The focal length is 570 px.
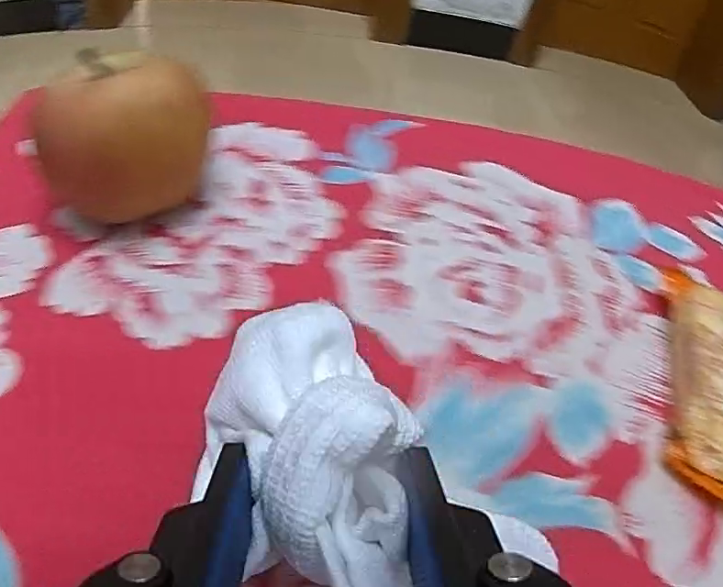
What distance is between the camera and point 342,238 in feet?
0.72

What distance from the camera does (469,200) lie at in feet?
0.82

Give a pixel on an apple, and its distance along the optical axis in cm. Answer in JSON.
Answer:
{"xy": [122, 138], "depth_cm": 16.9}

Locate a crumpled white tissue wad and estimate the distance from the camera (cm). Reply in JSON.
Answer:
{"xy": [313, 407], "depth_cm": 11.1}

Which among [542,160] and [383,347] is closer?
[383,347]

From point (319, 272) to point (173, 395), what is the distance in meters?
0.07

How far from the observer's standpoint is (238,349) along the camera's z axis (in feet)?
0.41

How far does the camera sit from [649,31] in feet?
6.03

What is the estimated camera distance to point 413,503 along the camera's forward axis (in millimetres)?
99

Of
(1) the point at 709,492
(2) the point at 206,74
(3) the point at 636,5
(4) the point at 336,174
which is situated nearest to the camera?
(1) the point at 709,492

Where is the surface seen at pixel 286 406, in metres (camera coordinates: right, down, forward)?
(-0.015, 0.023, 0.115)

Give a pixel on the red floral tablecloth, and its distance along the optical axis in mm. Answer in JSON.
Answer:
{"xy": [83, 407], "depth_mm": 154}

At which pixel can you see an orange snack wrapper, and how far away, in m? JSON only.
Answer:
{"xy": [717, 397], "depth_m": 0.173}

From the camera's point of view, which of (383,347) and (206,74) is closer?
(383,347)

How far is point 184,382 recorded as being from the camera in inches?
6.54

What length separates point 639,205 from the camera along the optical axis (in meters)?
0.28

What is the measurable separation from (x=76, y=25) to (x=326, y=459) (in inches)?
71.74

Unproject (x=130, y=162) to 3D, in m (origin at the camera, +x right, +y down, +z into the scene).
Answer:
(-0.077, -0.045, 0.175)

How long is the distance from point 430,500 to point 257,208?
156 mm

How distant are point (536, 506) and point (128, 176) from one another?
6.71 inches

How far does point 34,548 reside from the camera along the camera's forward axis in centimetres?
12.2
